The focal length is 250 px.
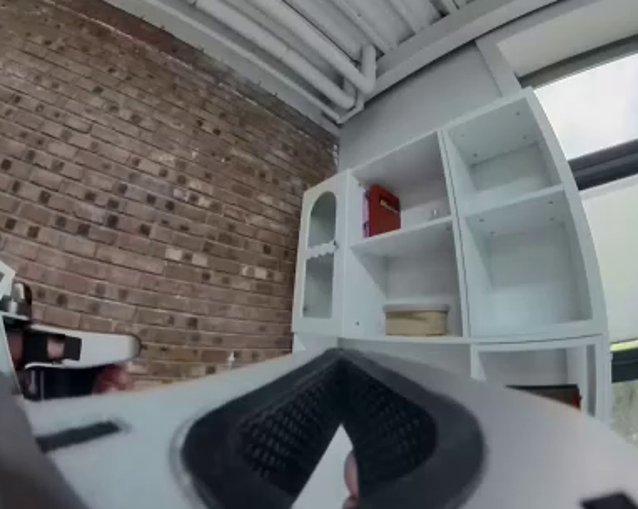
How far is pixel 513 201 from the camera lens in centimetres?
49.1

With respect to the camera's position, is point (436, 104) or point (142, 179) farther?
point (436, 104)

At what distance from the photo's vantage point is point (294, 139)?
4.557ft

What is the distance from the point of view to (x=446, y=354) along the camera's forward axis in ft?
2.691

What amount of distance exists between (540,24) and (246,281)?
1936mm

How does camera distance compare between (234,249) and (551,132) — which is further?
(234,249)

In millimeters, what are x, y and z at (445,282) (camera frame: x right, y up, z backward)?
(449, -109, -835)

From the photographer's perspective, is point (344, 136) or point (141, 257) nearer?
point (141, 257)

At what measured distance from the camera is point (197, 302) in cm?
92.8

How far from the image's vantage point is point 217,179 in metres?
1.047

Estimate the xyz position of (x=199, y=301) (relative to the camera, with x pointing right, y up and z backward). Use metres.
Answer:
(-0.455, -0.182, -0.932)

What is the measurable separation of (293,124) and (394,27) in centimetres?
90.2

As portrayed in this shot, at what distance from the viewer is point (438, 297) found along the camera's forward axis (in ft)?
2.779

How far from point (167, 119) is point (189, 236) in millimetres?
514

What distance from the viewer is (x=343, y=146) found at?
163.3 centimetres

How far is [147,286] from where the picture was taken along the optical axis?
0.817 m

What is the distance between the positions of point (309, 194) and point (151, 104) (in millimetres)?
811

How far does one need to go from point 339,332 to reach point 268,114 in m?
1.193

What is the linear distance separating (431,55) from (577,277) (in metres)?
1.382

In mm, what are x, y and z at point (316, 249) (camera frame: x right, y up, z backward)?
(-11, 20, -1025)

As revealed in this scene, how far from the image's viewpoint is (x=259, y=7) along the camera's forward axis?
31.84 inches
